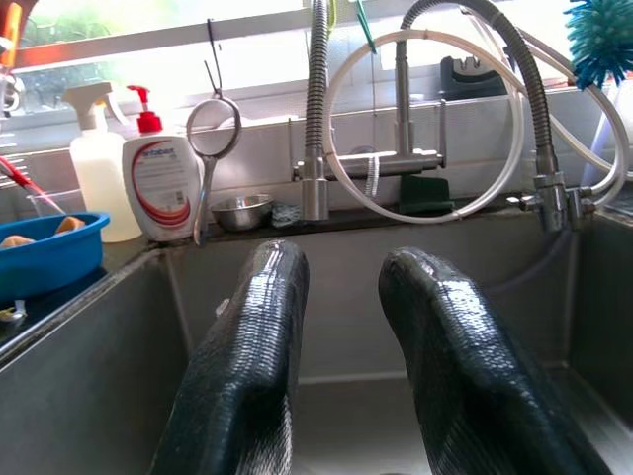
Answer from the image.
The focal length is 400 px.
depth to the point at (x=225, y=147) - 50.1 cm
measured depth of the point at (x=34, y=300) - 35.9 cm
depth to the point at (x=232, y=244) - 50.1 cm
